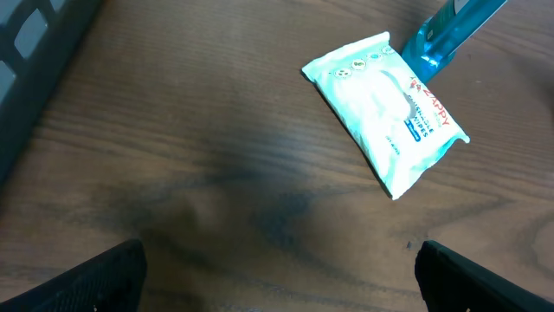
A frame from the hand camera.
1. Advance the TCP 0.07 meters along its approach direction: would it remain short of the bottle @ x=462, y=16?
yes
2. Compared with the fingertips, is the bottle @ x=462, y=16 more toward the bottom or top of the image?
top
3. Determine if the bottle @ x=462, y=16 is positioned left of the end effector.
no
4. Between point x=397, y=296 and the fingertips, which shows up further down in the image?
point x=397, y=296
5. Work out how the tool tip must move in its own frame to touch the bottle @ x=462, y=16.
0.141 meters right, 0.075 meters up and 0.168 meters forward
